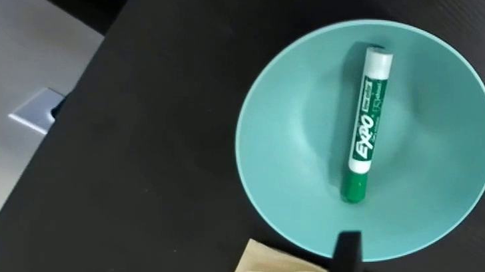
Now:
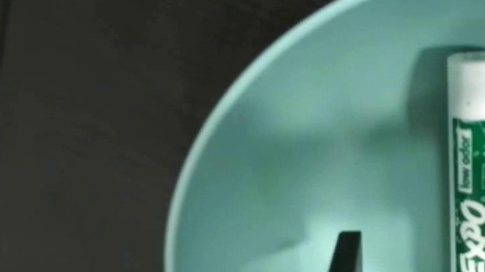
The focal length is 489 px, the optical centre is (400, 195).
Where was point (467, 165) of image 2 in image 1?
[367, 98]
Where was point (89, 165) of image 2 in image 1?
[171, 60]
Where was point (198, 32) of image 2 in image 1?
[250, 7]
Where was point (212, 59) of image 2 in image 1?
[253, 21]
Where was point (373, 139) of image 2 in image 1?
[324, 77]
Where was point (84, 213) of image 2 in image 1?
[158, 85]
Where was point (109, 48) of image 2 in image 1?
[202, 4]
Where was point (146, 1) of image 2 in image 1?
out of view
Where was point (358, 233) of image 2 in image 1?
on the gripper
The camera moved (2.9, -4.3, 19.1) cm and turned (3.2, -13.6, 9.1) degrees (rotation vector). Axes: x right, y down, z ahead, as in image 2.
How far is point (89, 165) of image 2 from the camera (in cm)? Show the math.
Match in image 1: (171, 60)
Lens distortion: small
Without the rotation = (171, 60) rotated by (-3.2, 13.6, -9.1) degrees = (288, 124)
Shift in x = 288 - 89 = 199 px
Pixels from centre = 288 - 400 = -112 px
Depth = (focal length * move right - pixels from centre * move ahead) / shift = (489 * 2.9 - (-112) * 19.1) / 199 = (1418.1 - (-2139.2)) / 199 = 3557.3 / 199 = 17.9 cm
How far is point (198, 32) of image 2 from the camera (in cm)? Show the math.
Match in image 1: (250, 7)
Lens distortion: small
Without the rotation = (250, 7) rotated by (-3.2, 13.6, -9.1) degrees = (348, 61)
Shift in x = 348 - 198 = 150 px
Pixels from centre = 348 - 400 = -52 px
Depth = (focal length * move right - pixels from centre * move ahead) / shift = (489 * 2.9 - (-52) * 19.1) / 150 = (1418.1 - (-993.2)) / 150 = 2411.3 / 150 = 16.1 cm
